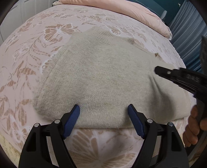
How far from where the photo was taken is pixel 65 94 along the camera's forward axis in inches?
4.20

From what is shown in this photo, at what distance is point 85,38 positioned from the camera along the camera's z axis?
16.0cm

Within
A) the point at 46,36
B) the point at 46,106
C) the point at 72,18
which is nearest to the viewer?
the point at 46,106

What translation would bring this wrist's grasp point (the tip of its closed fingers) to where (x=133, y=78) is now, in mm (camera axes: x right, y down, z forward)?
(59, -45, 20)

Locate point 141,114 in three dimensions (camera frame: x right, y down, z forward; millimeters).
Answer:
(48, 38, 85)

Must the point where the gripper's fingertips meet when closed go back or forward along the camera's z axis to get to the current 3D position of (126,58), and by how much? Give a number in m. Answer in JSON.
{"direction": "forward", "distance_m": 0.043}

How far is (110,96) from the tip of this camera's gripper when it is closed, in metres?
0.019

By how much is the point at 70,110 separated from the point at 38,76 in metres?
0.100

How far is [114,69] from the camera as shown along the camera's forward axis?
0.149 m

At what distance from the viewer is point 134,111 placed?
0.095 meters

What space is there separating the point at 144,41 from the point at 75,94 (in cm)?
42.4

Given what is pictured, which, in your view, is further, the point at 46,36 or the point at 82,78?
the point at 46,36

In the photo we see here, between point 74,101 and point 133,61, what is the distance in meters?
0.155

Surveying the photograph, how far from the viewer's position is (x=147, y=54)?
0.848 feet

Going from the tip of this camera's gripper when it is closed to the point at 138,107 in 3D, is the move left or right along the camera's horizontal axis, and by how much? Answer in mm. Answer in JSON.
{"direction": "right", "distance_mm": 64}

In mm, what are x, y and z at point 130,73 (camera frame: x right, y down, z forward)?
(56, -21, 155)

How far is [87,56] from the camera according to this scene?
144 mm

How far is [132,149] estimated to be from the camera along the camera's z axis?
0.112m

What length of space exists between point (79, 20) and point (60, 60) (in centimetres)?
29.1

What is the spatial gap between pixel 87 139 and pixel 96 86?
9.0 cm

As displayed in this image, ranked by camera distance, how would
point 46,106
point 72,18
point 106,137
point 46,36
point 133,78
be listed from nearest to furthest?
point 46,106 → point 106,137 → point 133,78 → point 46,36 → point 72,18

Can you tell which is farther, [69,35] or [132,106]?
[69,35]

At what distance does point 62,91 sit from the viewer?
106 millimetres

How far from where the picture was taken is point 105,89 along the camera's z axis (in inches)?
5.10

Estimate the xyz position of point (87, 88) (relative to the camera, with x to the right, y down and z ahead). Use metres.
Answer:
(-0.025, 0.007, 0.123)

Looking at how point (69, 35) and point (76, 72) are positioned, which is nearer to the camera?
point (76, 72)

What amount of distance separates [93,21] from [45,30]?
229 mm
